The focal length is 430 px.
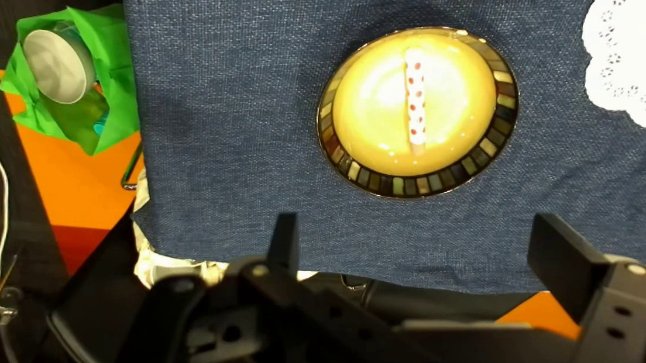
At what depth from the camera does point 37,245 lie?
1654 millimetres

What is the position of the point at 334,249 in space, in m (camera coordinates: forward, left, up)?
(0.610, -0.016, -0.097)

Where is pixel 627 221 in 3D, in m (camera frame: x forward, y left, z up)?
(0.584, -0.420, -0.055)

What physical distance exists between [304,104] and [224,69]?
0.09 metres

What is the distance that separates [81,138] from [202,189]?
0.68 metres

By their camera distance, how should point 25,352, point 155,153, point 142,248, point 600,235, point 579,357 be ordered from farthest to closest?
point 25,352 > point 142,248 > point 600,235 > point 155,153 > point 579,357

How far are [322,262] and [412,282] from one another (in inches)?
5.74

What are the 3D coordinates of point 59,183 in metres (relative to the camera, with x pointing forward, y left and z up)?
(1.466, 0.884, -0.008)

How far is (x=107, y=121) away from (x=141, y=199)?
36.5cm

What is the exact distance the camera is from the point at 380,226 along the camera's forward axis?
584 mm

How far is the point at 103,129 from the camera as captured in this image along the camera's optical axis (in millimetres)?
1056

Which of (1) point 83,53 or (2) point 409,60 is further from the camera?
(1) point 83,53

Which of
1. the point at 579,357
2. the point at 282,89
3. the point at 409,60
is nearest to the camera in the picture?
the point at 579,357

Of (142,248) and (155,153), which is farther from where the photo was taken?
(142,248)

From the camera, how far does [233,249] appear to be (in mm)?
607

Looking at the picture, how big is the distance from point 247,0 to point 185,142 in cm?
18.1

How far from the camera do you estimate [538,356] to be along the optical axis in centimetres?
8.6

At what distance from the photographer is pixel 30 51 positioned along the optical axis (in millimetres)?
967

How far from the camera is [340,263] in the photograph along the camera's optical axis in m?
0.63

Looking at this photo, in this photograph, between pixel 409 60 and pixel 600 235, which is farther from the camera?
pixel 600 235

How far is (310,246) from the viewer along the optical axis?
1.985 ft

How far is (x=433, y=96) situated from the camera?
0.45 meters

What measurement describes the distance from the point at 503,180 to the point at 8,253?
1854 mm
